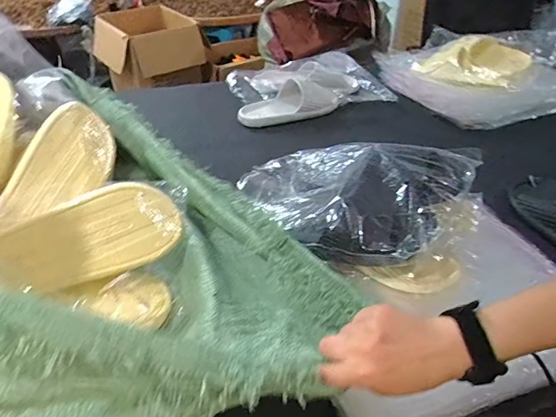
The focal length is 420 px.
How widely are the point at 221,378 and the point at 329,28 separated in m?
2.03

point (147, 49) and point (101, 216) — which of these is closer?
point (101, 216)

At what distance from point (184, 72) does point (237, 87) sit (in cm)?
148.1

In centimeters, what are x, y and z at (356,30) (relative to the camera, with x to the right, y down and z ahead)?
(37.2, -85.3, 200.8)

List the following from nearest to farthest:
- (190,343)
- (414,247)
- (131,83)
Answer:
1. (190,343)
2. (414,247)
3. (131,83)

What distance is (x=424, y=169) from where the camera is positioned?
0.60 metres

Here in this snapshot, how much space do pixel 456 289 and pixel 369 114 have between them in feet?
2.03

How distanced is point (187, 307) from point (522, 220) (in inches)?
21.99

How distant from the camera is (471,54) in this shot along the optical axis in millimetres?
1147

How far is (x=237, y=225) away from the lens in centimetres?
53.1

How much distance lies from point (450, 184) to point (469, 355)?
0.976ft

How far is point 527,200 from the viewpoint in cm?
74.1

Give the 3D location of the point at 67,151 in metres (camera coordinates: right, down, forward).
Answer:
(-0.280, -0.075, 0.539)

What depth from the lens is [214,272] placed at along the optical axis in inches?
20.77

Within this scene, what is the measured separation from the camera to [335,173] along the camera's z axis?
2.141 feet

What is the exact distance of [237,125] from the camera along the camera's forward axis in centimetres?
99.0

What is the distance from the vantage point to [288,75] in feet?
3.50

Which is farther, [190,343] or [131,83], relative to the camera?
[131,83]

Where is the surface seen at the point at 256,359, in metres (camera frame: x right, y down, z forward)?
(-0.022, 0.152, 0.416)

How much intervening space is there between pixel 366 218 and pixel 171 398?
329 millimetres

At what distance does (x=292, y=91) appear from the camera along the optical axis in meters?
1.01

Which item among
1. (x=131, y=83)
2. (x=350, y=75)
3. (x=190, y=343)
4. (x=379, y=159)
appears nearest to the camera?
(x=190, y=343)

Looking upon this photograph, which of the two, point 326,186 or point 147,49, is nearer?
point 326,186
